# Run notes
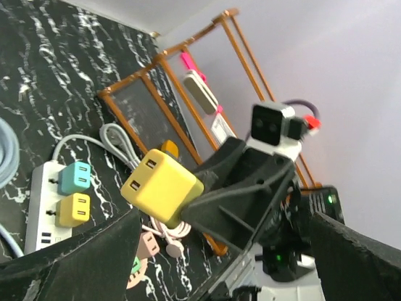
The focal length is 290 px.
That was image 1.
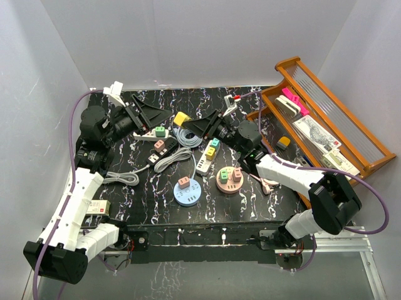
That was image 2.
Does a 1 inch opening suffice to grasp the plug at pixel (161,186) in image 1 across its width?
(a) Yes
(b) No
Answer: b
